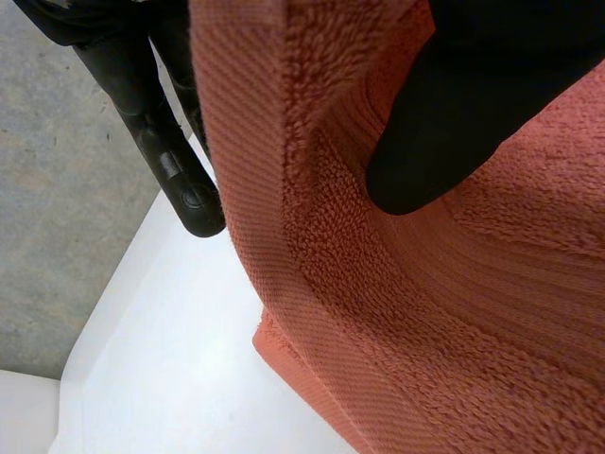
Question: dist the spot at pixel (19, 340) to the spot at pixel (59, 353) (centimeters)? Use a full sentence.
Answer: A straight line from the spot at pixel (19, 340) to the spot at pixel (59, 353) would be 5.5 cm long.

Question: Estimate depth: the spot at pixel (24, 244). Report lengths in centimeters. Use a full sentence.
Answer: The spot at pixel (24, 244) lies at roughly 50.6 cm from the camera.

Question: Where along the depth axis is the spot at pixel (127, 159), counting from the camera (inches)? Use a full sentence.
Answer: In this image, the depth of the spot at pixel (127, 159) is roughly 21.7 in.

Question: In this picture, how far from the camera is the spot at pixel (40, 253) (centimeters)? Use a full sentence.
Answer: The spot at pixel (40, 253) appears at a camera distance of 51.8 cm.

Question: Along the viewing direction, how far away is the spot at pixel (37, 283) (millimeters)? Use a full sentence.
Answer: The camera sees the spot at pixel (37, 283) at a depth of 523 mm.

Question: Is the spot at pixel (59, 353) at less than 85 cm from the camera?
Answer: Yes

